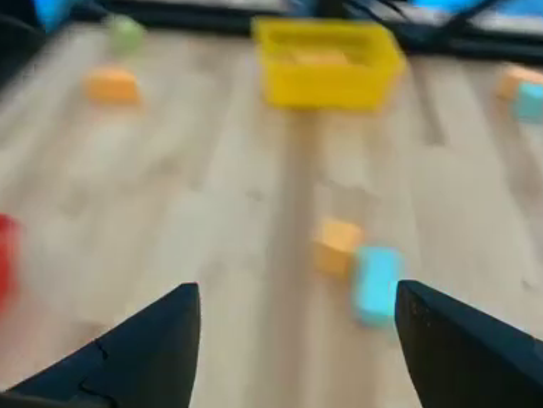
Input: how far away is the spot at pixel 211,76 from the camera in this shot
1: 95 centimeters
2: 57 centimeters
3: 158 centimeters
4: 263 centimeters
Output: 2: 57 centimeters
Input: Would the spot at pixel 475,244 be farther from the viewpoint than the spot at pixel 77,29?
1: No
2: Yes
Output: 1: No
Input: Is the bar at 375,283 farther from the camera than the spot at pixel 443,313?
1: No
2: Yes
Output: 2: Yes
Input: How far away from the viewer does the spot at pixel 237,121 sit?
1: 50 centimeters
2: 107 centimeters
3: 228 centimeters
4: 23 centimeters
Output: 1: 50 centimeters
Input: what depth is the spot at pixel 104,256 at
1: 22 centimeters
2: 8 centimeters
3: 35 centimeters
4: 13 centimeters
Output: 3: 35 centimeters
Input: Camera-to-spot at pixel 231,64 range?
1: 117 centimeters
2: 59 centimeters
Output: 2: 59 centimeters
Input: How far does the spot at pixel 231,64 sit from the bar at 375,283?
1: 168 centimeters
2: 37 centimeters
3: 79 centimeters
Output: 2: 37 centimeters
